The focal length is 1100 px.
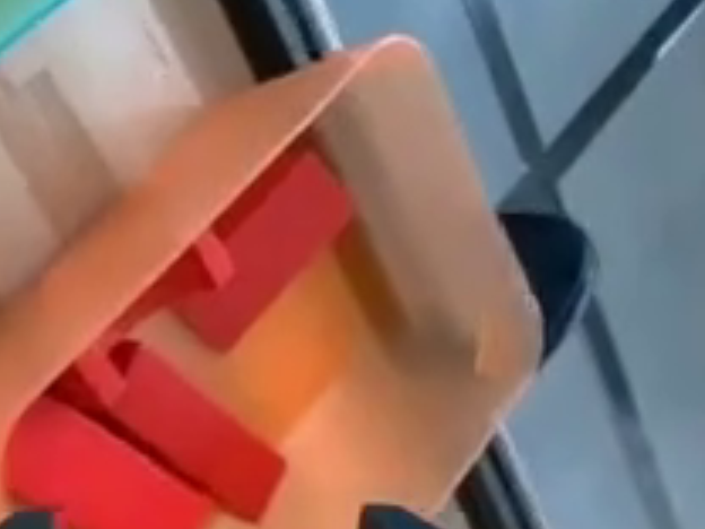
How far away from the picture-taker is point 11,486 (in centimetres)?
28.1

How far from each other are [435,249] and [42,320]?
0.149 m

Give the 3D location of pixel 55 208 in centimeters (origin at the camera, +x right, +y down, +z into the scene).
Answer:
(-8.6, -1.7, 31.4)

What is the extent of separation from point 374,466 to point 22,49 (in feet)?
0.567

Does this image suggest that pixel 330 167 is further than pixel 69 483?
Yes

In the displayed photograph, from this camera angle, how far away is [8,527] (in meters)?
0.094

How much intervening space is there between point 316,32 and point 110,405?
0.142 meters

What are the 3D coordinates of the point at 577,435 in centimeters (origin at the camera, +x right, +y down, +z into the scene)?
(42.0, 33.6, 224.5)

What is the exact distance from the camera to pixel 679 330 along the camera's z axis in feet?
8.403

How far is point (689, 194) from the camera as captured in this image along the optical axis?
2598mm

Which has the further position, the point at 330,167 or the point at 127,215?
the point at 330,167

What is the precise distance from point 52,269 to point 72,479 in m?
0.061

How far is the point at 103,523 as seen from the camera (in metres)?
0.305

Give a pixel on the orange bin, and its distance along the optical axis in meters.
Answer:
(316, 398), 0.398 meters

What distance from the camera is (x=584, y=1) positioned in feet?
7.431

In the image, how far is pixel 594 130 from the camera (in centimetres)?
229.0

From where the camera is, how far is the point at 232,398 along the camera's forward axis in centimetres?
36.6
